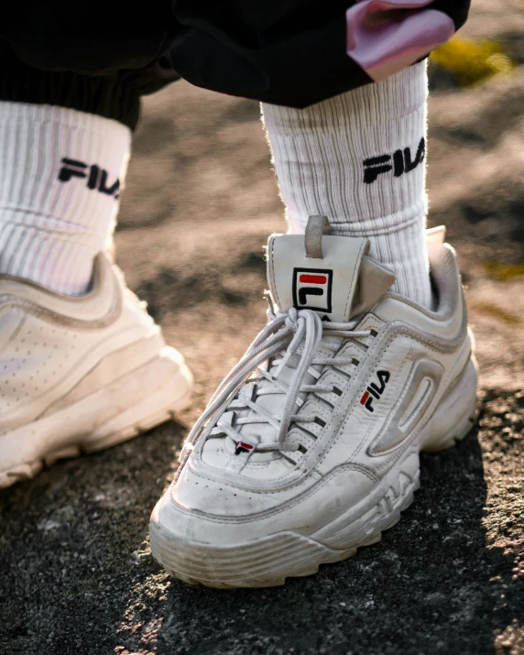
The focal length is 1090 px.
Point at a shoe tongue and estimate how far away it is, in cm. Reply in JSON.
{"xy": [324, 273], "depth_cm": 57.8}
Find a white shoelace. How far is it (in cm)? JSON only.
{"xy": [252, 361], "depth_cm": 59.5}
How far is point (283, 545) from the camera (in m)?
0.547
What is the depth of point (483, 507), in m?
0.589
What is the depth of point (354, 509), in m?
0.566
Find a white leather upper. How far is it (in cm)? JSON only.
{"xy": [342, 414], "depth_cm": 57.5}
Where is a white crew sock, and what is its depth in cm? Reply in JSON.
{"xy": [355, 180], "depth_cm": 57.7}
